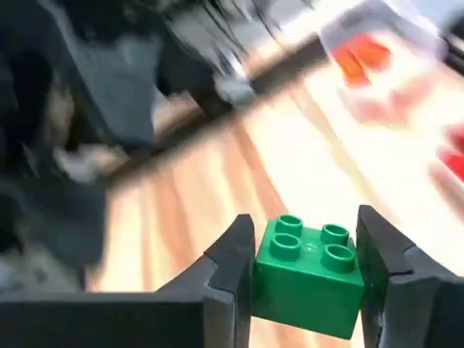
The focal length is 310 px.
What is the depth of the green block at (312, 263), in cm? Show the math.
True size ≈ 2.8 cm
Opposite edges: (297, 326), (322, 228)
Size in the image = sqrt((322 - 297)^2 + (326 - 228)^2) = 101 px
Distance from the camera = focal length * true size / size in the image = 310 * 2.8 / 101 = 8.6 cm
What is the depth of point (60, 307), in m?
0.036
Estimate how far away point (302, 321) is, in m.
0.083
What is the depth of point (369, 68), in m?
0.510
